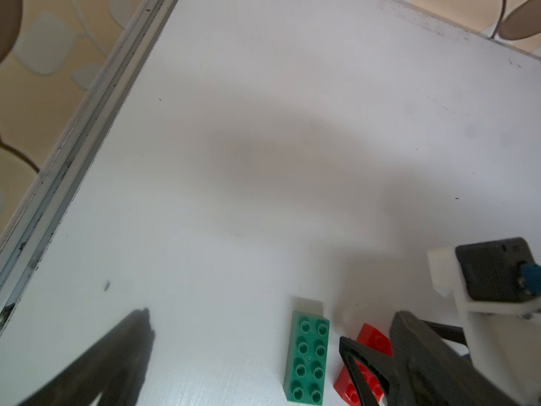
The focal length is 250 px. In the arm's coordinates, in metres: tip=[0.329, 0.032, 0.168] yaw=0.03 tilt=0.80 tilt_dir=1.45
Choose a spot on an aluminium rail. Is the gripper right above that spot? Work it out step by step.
Aluminium rail: pixel (45, 193)
Going straight down, the gripper lands at: (246, 292)
Gap right in the picture ≈ -0.216 m
Gap up in the picture ≈ 0.094 m
Picture right, in the arm's axes = (cos(yaw), sin(yaw)) = (cos(0.03), sin(0.03)) = (1.000, 0.030)
Picture up, in the arm's axes = (-sin(yaw), cos(yaw)) = (-0.030, 1.000)
Move = gap right × picture right + gap up × picture up = -0.216 × (1.000, 0.030) + 0.094 × (-0.030, 1.000) = (-0.219, 0.088) m
New position = tip + move = (0.329, 0.032) + (-0.219, 0.088) = (0.110, 0.120) m
Length of the move = √((-0.219)² + 0.088²) = 0.236 m
Lined up (within 0.02 m)? 0.236 ≥ 0.02, so no
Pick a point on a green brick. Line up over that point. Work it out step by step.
Green brick: pixel (307, 359)
Going straight down, the gripper lands at: (246, 292)
Gap right in the picture ≈ 0.054 m
Gap up in the picture ≈ -0.052 m
Picture right, in the arm's axes = (cos(yaw), sin(yaw)) = (cos(0.03), sin(0.03)) = (1.000, 0.030)
Picture up, in the arm's axes = (-sin(yaw), cos(yaw)) = (-0.030, 1.000)
Move = gap right × picture right + gap up × picture up = 0.054 × (1.000, 0.030) + (-0.052) × (-0.030, 1.000) = (0.056, -0.050) m
New position = tip + move = (0.329, 0.032) + (0.056, -0.050) = (0.385, -0.018) m
Length of the move = √(0.056² + (-0.050)²) = 0.075 m
Already lined up (within 0.02 m)? 0.075 ≥ 0.02, so no
